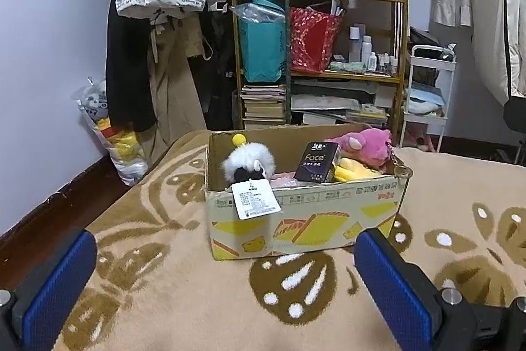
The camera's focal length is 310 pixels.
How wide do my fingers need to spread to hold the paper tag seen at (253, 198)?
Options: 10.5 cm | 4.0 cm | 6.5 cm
4.0 cm
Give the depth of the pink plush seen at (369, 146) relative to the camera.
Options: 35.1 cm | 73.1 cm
35.1 cm
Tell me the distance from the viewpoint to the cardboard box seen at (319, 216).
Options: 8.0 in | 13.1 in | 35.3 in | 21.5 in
13.1 in
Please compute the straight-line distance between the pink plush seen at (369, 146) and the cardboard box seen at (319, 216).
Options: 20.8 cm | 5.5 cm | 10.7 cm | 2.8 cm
10.7 cm
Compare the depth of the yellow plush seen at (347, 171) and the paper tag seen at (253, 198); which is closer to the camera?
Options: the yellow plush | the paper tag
the paper tag
